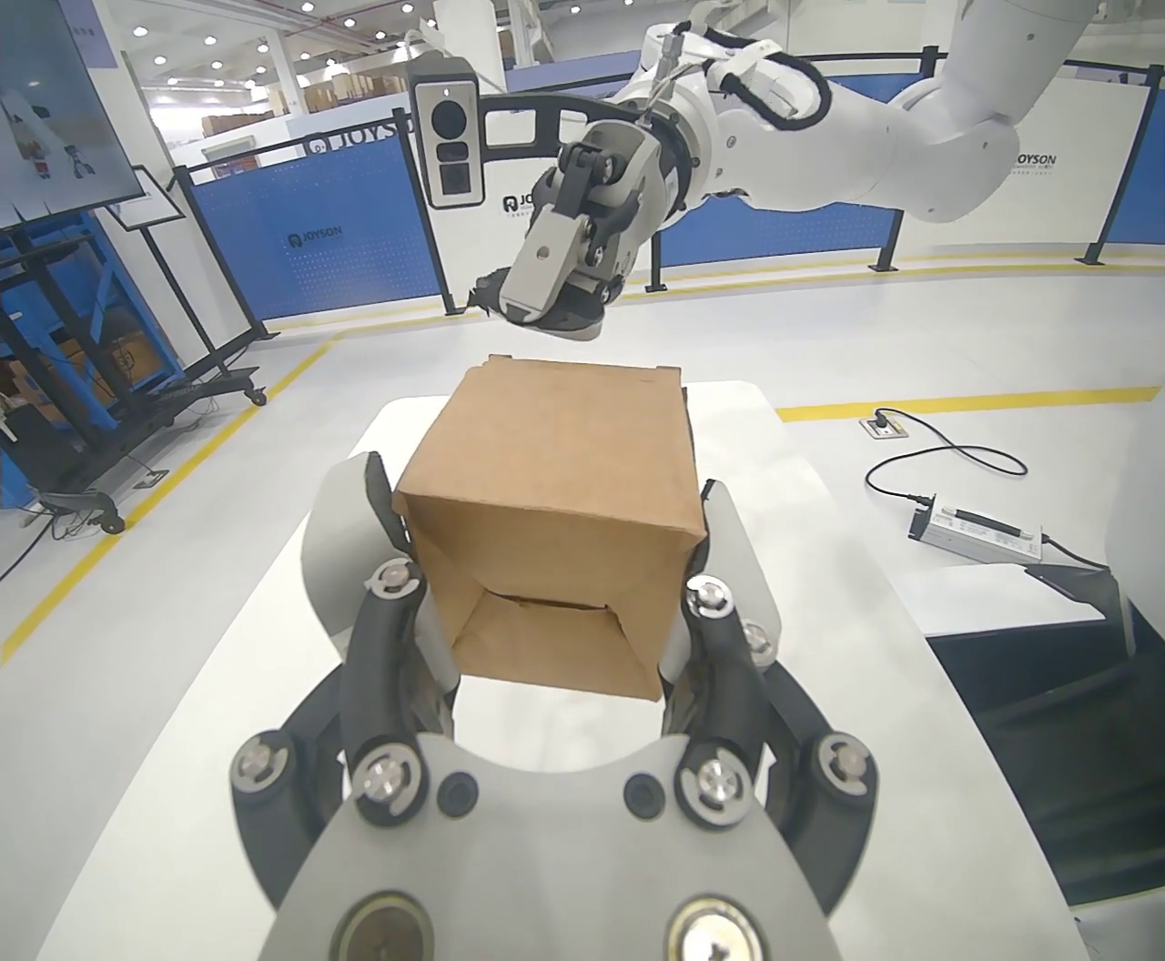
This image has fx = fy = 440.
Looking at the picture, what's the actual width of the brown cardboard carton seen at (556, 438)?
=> 0.075 m
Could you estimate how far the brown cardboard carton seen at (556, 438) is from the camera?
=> 0.126 m
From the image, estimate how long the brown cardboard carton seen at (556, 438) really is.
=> 0.108 m
